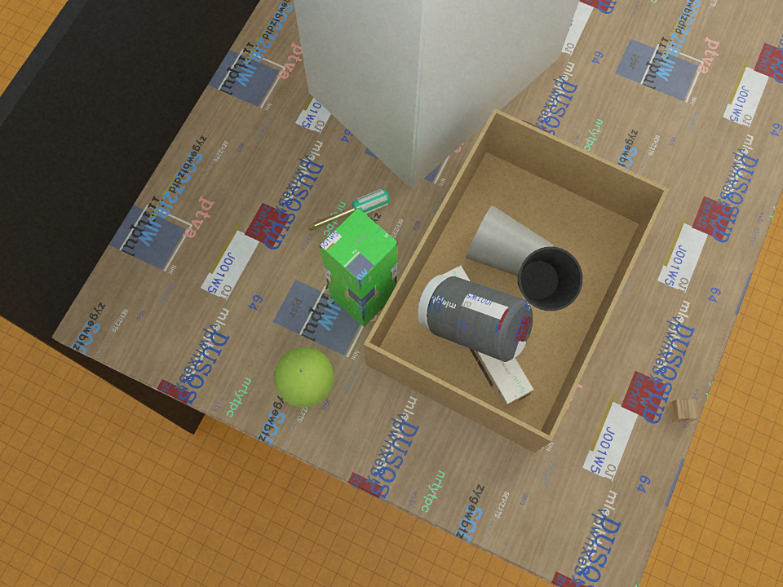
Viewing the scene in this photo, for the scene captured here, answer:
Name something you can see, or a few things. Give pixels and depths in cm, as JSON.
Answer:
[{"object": "box", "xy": [360, 266], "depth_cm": 98.3}, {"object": "screwdriver", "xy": [361, 202], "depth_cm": 120.7}]

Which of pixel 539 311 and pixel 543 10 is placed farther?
pixel 539 311

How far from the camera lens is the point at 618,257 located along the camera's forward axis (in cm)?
120.7

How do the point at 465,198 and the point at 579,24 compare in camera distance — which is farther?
the point at 579,24

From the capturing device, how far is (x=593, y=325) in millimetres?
1140

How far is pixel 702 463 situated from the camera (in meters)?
2.043

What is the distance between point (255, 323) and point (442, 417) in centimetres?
29.4

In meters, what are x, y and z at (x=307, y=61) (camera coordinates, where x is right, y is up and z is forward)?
(-0.122, 0.334, 1.195)

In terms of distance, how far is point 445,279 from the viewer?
1.082 meters

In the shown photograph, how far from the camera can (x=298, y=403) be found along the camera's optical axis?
3.582 feet

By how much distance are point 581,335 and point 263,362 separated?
0.449 m

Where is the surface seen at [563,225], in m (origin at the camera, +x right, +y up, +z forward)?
(0.253, 0.100, 1.221)

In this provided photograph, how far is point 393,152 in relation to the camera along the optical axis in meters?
1.189

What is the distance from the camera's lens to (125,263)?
120.2cm

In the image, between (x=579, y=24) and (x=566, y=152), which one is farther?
(x=579, y=24)

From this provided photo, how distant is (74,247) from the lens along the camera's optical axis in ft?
3.681

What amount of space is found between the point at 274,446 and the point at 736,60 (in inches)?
36.53

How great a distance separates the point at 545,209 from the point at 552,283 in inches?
6.06
